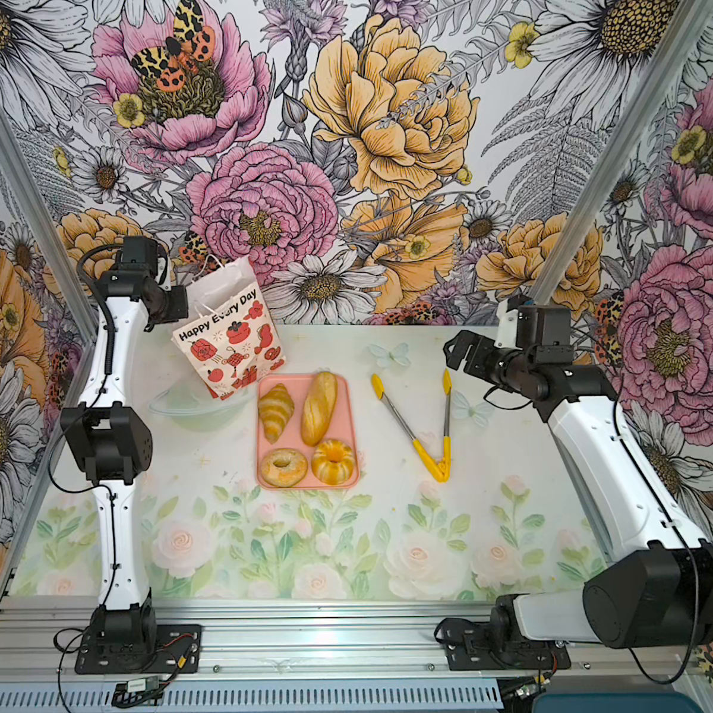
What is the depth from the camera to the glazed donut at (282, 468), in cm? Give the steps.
Edge pixels: (259, 468), (306, 468)
Actual span ≈ 9.7 cm
Span in the image = 306 − 259 = 47 px
Focal length ≈ 450 px
Depth = focal length × actual span / span in the image = 450 × 9.7 / 47 = 92.9 cm
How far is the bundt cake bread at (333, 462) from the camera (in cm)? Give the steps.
Edge pixels: (333, 438), (333, 486)
Actual span ≈ 10.0 cm
Span in the image = 486 − 438 = 48 px
Depth = focal length × actual span / span in the image = 450 × 10.0 / 48 = 93.8 cm
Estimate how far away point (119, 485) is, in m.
0.637
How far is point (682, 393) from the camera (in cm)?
77.2
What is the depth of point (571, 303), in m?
1.070
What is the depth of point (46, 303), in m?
1.057
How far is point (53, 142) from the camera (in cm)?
89.4
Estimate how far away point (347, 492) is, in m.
0.938
